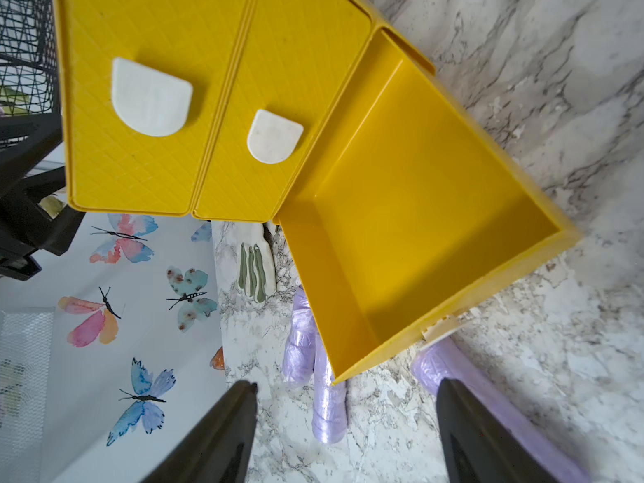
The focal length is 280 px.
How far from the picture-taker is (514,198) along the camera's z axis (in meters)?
0.172

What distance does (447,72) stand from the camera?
217 millimetres

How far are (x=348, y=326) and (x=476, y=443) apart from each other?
0.652 feet

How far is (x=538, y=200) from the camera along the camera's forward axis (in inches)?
4.58

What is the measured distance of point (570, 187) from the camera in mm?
153

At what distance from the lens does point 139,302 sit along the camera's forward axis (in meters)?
0.650

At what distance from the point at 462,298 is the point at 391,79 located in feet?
0.647

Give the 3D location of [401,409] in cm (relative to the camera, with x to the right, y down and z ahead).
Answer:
(7.3, 14.1, 24.5)

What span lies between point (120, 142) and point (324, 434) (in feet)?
0.965

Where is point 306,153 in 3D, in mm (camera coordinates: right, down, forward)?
(-12, -68, 233)

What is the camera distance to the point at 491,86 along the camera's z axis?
19.0 centimetres

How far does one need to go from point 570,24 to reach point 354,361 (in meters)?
0.262

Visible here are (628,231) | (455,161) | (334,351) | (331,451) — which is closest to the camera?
(628,231)

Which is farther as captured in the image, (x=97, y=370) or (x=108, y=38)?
(x=97, y=370)

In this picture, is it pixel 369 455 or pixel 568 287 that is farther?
pixel 369 455

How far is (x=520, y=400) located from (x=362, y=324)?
133 mm

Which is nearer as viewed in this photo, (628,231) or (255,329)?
(628,231)

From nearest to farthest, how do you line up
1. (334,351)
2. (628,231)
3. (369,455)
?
(628,231) → (334,351) → (369,455)

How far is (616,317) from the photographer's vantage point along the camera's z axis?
13.7cm

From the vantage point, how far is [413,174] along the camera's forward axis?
0.231 m

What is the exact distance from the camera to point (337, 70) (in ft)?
0.617

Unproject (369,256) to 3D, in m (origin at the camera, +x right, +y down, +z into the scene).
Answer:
(0.048, 0.014, 0.270)

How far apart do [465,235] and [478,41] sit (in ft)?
0.441
